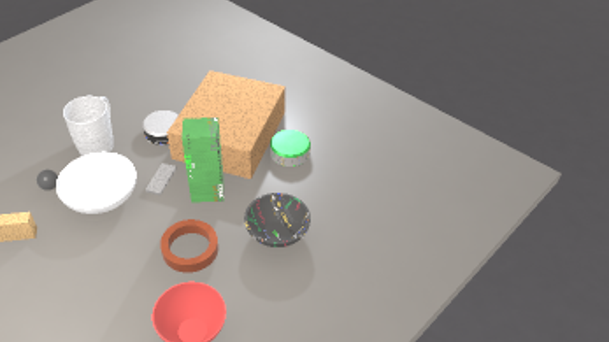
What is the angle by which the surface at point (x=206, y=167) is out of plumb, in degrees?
Approximately 0°.

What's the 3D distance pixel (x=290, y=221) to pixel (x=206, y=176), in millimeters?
Approximately 182mm.

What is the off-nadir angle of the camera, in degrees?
Approximately 44°.

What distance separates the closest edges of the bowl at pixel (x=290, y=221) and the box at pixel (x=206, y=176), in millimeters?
Approximately 71mm.

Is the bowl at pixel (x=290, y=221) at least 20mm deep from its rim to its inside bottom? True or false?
True.

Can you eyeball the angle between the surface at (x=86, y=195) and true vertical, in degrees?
Approximately 89°.

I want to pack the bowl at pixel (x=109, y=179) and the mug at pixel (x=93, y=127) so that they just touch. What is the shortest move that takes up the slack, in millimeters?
Approximately 27mm.

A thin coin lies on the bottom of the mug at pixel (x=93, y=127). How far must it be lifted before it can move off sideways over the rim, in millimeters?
Approximately 101mm.

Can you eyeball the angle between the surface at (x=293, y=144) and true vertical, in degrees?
Approximately 89°.

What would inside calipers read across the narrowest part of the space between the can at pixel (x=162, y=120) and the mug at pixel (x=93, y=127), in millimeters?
Approximately 65mm.

